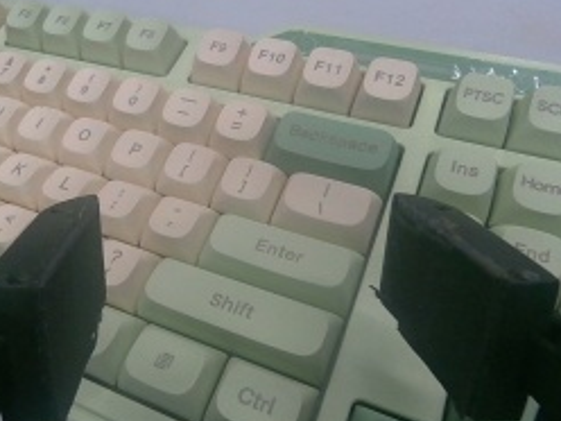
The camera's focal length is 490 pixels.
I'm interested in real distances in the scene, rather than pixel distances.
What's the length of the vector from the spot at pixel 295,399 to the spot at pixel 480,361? ~46mm
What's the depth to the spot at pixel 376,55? ~172mm
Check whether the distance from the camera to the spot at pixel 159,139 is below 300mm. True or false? True
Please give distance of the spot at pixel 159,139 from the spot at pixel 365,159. ~62mm
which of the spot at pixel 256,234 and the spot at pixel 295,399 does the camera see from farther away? The spot at pixel 256,234
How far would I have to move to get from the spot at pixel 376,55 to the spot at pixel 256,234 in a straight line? ~80mm
